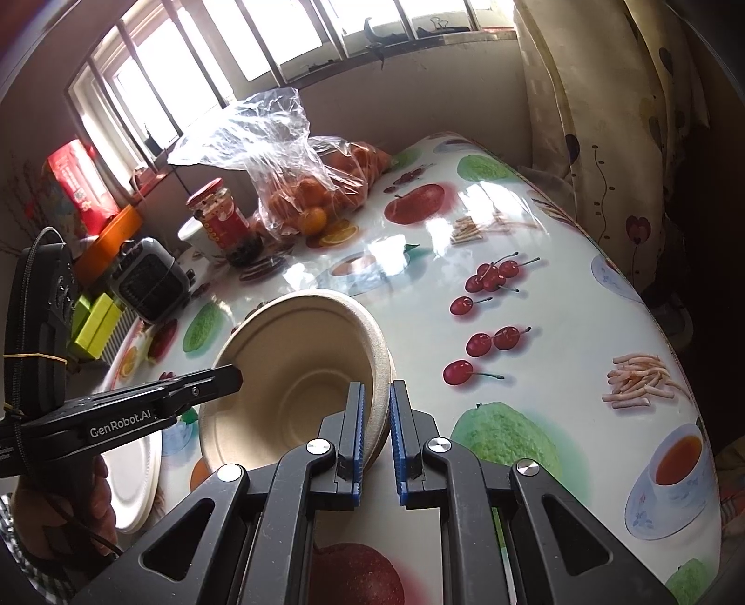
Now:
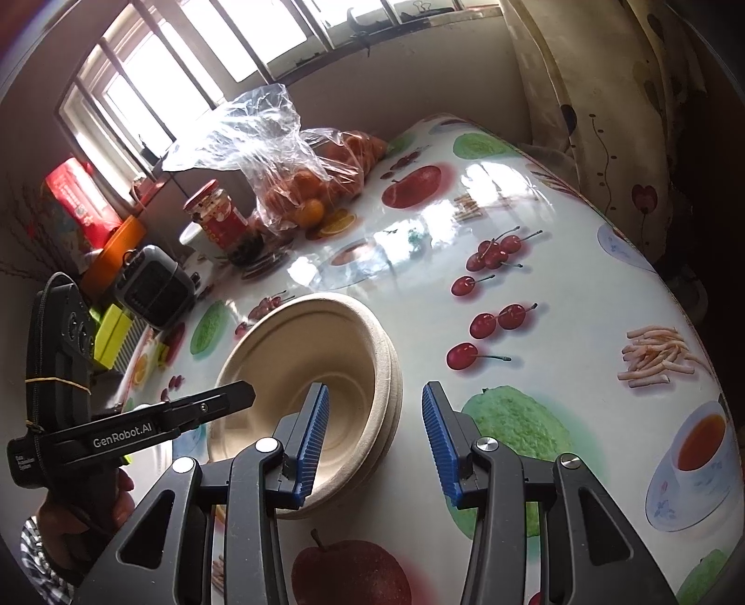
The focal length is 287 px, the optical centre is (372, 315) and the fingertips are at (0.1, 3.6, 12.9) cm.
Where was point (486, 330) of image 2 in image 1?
[482, 349]
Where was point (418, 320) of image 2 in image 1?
[416, 336]
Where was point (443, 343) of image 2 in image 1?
[440, 359]
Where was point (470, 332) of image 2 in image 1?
[467, 350]
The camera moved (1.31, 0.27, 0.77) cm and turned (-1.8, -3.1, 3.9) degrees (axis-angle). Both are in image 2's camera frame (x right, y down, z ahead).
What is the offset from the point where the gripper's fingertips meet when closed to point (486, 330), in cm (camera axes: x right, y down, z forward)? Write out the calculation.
In image 1: (482, 349)
Lens distortion: small
Without the rotation = (482, 349) rotated by (1.8, 3.1, -3.9) degrees = (502, 332)
Shift in x = 502 - 486 = 16 px
Pixels from centre = 502 - 372 = 130 px
Depth = (focal length · move right - pixels from centre · move ahead) / shift = (287 · 1.31 - 130 · 0.77) / 16 = (375.97 - 100.1) / 16 = 275.87 / 16 = 17.2 cm
Right of the camera ≈ 7.3 cm
Down from the camera ≈ 1.0 cm
From the fingertips = (right, down, depth) - fingertips = (7.3, 1.0, 17.2) - (0.1, 3.6, 12.9) = (7.2, -2.6, 4.3) cm
Between the fingers? no
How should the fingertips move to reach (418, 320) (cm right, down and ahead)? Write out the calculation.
In image 1: (416, 336)
Lens distortion: small
Without the rotation = (416, 336) rotated by (1.8, 3.1, -3.9) degrees = (433, 324)
Shift in x = 433 - 418 = 15 px
Pixels from centre = 433 - 372 = 61 px
Depth = (focal length · move right - pixels from centre · move ahead) / shift = (287 · 1.31 - 61 · 0.77) / 15 = (375.97 - 46.97) / 15 = 329 / 15 = 21.9 cm
Right of the camera = (x - centre x) · depth / focal length = (418 - 372) · 21.9 / 287 = 3.5 cm
Down from the camera = (y - centre y) · depth / focal length = (320 - 315) · 21.9 / 287 = 0.4 cm
From the fingertips = (right, down, depth) - fingertips = (3.5, 0.4, 21.9) - (0.1, 3.6, 12.9) = (3.4, -3.2, 9.0) cm
Between the fingers? no
